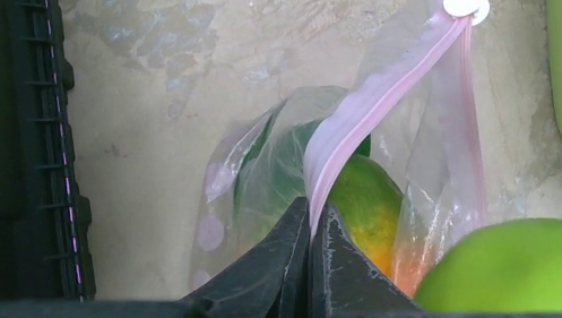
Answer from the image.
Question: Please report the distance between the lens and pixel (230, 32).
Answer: 0.457 m.

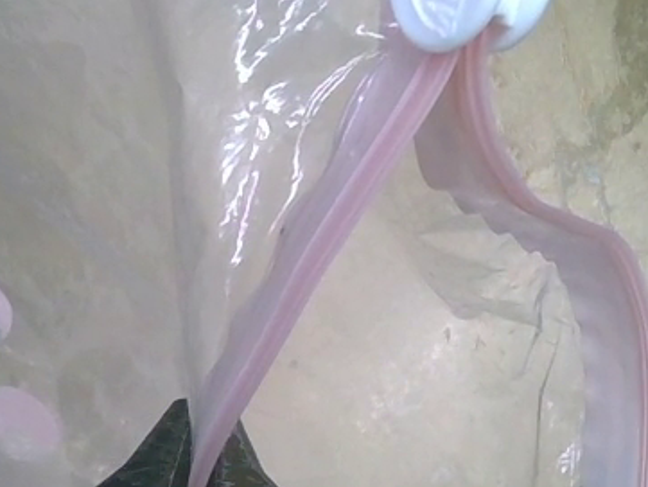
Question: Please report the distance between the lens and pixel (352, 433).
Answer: 0.369 m.

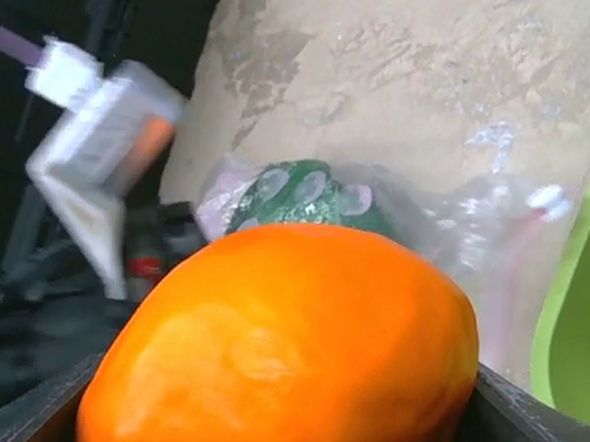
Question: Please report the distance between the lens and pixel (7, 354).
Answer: 0.238 m.

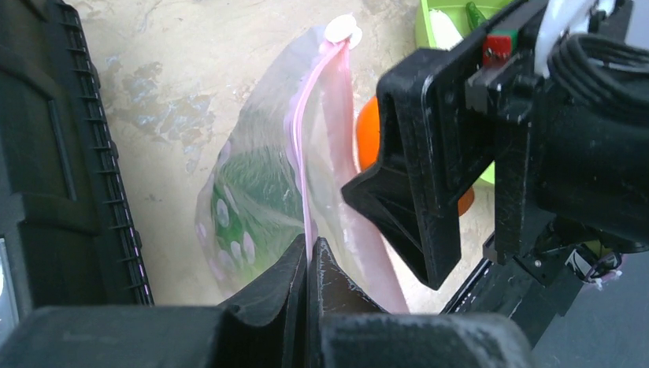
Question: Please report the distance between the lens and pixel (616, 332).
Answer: 0.479 m.

